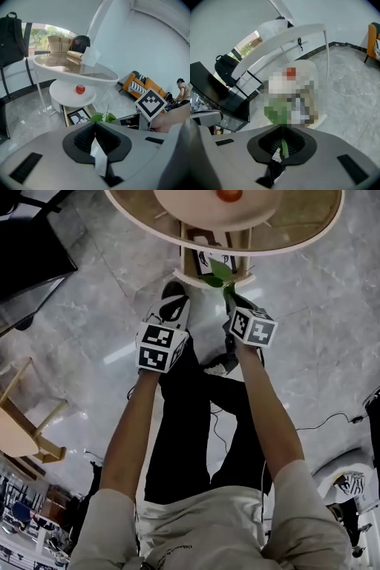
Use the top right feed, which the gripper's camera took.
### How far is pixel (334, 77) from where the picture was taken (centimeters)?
About 46 centimeters.

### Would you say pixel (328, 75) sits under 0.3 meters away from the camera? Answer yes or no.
no

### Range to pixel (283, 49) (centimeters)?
Looks like 66 centimeters.

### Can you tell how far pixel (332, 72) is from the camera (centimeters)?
50 centimeters from the camera.

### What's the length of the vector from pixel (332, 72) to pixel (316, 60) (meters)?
Straight line: 0.40 meters.

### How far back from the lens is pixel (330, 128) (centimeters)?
Pixel (330, 128) sits about 27 centimeters away.

